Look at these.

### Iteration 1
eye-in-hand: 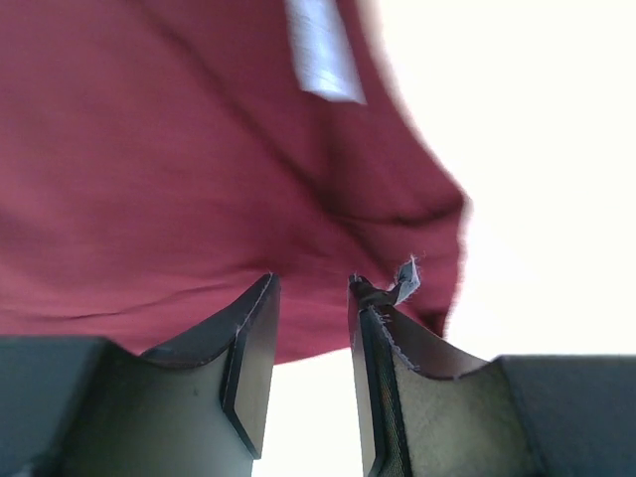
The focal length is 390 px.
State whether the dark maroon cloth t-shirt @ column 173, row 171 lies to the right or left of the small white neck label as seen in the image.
left
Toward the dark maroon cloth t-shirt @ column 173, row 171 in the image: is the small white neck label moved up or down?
down

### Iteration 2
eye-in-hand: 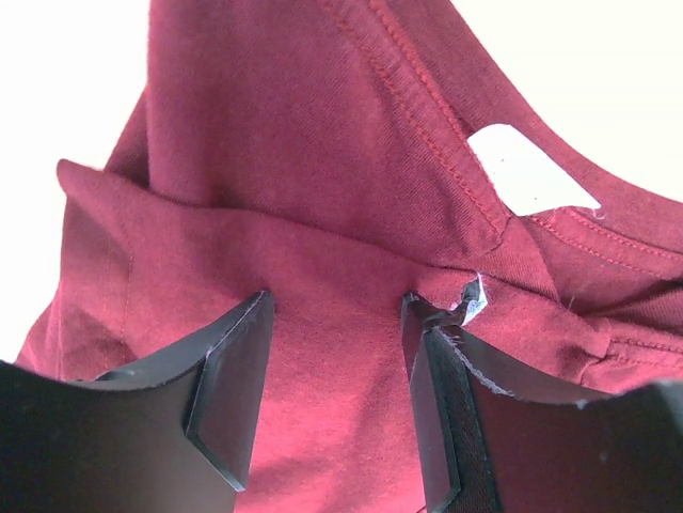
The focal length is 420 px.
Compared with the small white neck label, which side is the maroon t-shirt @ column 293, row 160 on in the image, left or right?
left
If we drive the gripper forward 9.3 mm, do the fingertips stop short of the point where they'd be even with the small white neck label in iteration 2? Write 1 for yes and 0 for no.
1
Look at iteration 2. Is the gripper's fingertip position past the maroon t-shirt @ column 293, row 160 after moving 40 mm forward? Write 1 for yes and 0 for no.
1
